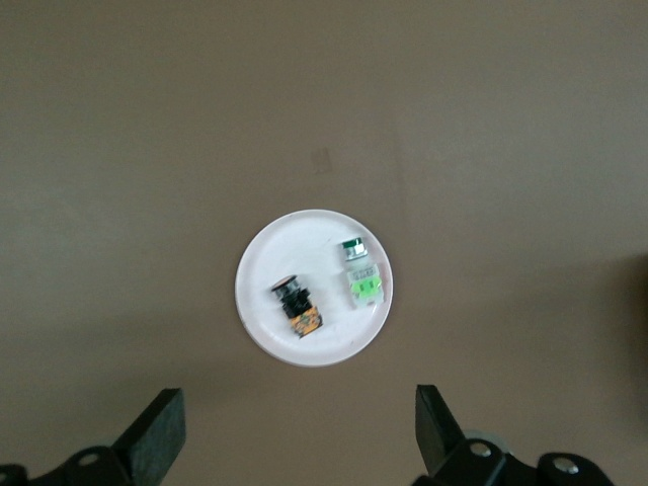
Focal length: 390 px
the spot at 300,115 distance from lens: 470 millimetres
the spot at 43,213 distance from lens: 448 millimetres
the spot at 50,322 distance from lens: 452 millimetres
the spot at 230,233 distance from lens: 467 millimetres
